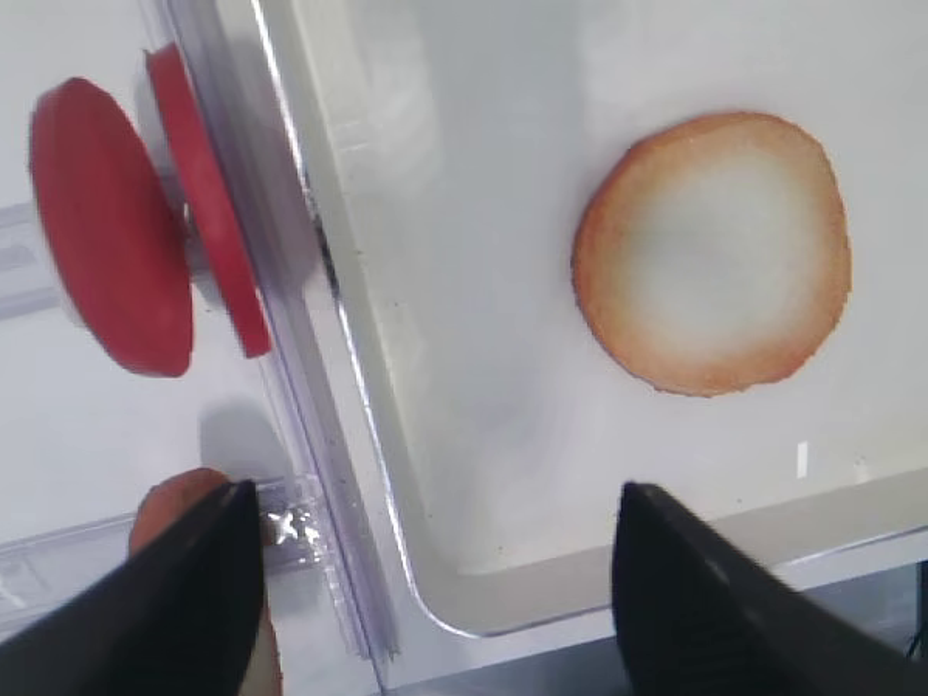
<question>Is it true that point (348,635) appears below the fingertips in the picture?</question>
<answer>yes</answer>
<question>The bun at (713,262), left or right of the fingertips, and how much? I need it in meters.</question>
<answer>right: 0.10 m</answer>
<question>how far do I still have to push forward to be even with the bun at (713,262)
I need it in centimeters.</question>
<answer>15 cm</answer>
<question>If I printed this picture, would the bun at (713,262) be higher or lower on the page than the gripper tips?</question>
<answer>higher</answer>
